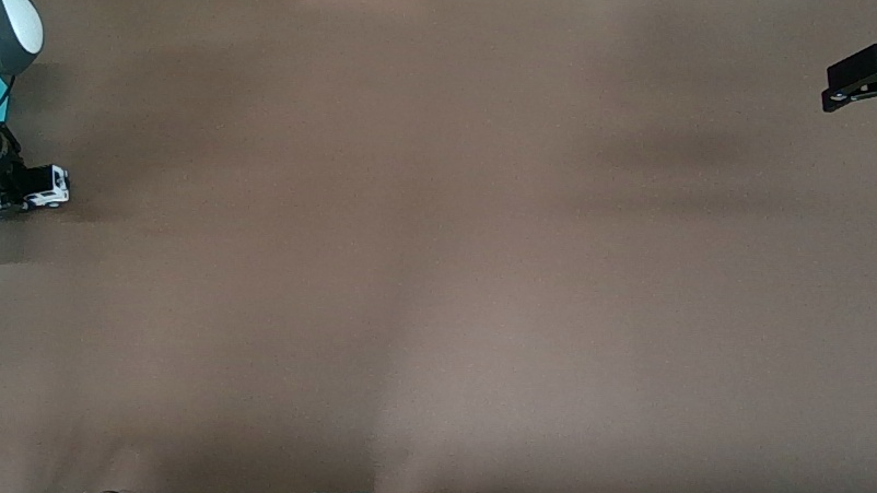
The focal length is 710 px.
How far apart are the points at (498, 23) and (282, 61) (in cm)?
36.6
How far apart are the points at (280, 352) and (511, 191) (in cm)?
42.6
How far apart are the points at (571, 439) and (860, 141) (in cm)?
67.4
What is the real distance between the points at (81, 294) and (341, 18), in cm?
60.5
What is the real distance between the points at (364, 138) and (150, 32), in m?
0.404
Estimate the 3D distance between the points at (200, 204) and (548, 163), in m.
0.545
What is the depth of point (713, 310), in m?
1.047
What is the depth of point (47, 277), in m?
1.063
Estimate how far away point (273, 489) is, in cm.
96.8
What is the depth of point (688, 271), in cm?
106.4
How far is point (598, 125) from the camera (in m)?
1.139
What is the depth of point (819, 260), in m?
1.071
